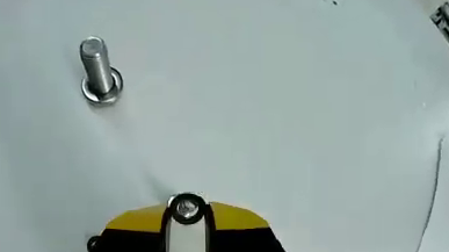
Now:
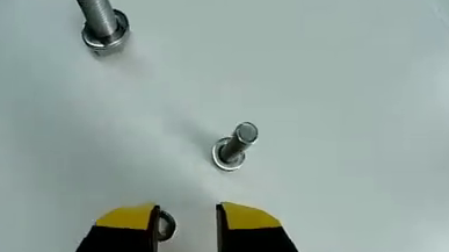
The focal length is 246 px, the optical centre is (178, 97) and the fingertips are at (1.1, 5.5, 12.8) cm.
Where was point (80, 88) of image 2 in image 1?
[74, 132]
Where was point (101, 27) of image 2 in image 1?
[99, 86]
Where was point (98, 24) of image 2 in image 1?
[97, 83]
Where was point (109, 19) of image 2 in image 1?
[107, 81]
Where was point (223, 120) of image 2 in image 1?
[186, 179]
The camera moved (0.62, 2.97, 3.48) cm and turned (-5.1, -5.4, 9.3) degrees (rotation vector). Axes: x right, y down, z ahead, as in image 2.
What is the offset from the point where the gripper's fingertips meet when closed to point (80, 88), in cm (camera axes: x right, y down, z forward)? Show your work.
In image 1: (74, 132)
Lens distortion: too large to triangulate
Estimated depth ≈ 16.7 cm
Right of the camera ≈ -7.1 cm
Down from the camera ≈ -0.6 cm
Offset = (right, down, depth) - fingertips = (-7.1, -0.6, 16.7) - (1.1, 5.5, 12.8) = (-8.2, -6.1, 3.9) cm
Between the fingers? no
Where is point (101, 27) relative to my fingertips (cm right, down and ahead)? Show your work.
In image 1: (99, 86)
Lens distortion: too large to triangulate
Estimated depth ≈ 15.5 cm
Right of the camera ≈ -5.2 cm
Down from the camera ≈ -4.7 cm
Offset = (right, down, depth) - fingertips = (-5.2, -4.7, 15.5) - (1.1, 5.5, 12.8) = (-6.3, -10.2, 2.7) cm
Between the fingers? no
